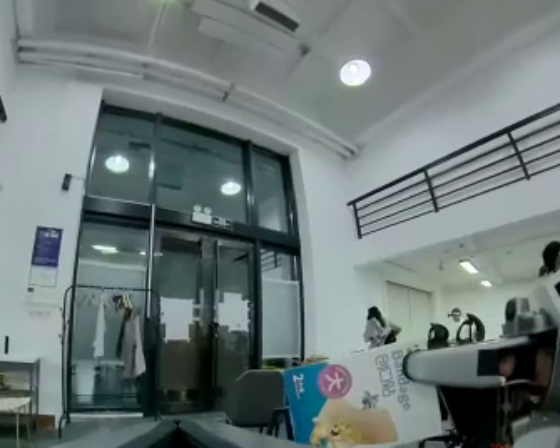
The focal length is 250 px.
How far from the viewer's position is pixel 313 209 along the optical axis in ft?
15.608

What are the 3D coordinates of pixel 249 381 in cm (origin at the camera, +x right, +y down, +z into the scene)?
(-13.5, 101.8, 146.0)

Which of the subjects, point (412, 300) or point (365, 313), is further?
point (412, 300)

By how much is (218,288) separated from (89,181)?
226.3 centimetres

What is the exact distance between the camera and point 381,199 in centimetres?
512.1

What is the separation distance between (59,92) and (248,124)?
2.970 m

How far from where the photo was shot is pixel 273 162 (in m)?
5.163

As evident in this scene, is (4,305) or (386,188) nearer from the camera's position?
(4,305)

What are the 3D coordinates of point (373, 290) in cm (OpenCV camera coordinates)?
(193.1, 123.1, 525.5)

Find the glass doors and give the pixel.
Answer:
[173,313]

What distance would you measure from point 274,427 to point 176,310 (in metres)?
2.068

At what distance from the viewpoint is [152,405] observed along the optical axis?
2.108 meters

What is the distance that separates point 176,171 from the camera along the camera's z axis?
3.644 metres

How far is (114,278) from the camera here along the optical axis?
2.445 m

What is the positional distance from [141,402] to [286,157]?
4.892 meters

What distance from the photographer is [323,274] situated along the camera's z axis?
433.4cm

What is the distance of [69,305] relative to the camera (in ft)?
6.101
